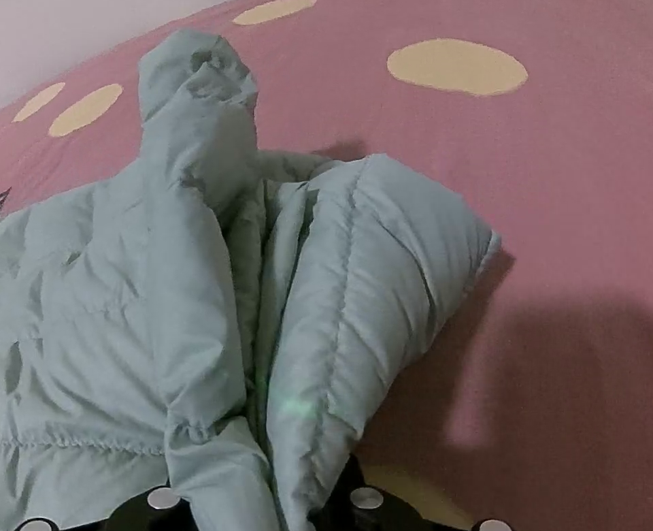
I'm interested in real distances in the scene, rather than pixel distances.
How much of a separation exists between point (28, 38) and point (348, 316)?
0.88 meters

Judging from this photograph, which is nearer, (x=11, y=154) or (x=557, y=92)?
(x=557, y=92)

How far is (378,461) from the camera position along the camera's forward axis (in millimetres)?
126

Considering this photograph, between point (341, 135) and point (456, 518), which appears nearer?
point (456, 518)

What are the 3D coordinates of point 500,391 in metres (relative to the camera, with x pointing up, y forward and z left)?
(-0.041, 0.133, -0.062)

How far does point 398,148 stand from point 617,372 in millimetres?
162

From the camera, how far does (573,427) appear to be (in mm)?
119

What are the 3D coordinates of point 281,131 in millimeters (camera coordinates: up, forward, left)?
(90, 270, 28)

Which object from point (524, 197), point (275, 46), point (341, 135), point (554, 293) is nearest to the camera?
point (554, 293)

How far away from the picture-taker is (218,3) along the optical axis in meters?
0.61

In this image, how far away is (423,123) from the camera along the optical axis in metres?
0.25

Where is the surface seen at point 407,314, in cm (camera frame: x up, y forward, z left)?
(-1.3, 11.2, -2.2)

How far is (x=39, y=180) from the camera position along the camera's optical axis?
334mm

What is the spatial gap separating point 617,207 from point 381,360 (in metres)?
0.17

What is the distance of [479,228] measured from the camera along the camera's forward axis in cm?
13.7

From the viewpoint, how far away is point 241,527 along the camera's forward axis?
0.213ft

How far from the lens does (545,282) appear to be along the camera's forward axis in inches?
6.23

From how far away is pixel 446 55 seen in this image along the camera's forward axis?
1.023 ft

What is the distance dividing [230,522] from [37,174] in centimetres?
41.2

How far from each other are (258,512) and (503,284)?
13.2 cm

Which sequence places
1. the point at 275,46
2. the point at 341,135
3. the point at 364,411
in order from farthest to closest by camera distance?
the point at 275,46 → the point at 341,135 → the point at 364,411

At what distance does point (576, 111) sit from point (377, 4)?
30.0 cm

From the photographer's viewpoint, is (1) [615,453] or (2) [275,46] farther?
(2) [275,46]
